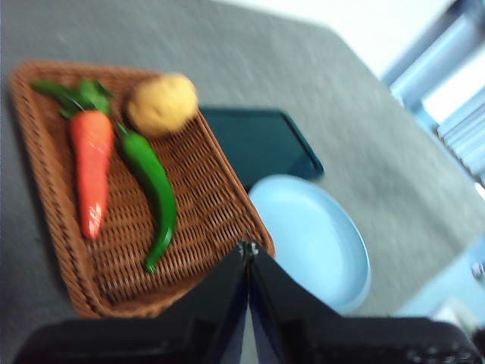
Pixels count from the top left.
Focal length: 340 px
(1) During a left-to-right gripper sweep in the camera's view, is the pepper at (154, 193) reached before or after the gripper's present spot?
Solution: before
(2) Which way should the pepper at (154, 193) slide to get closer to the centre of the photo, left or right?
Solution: right
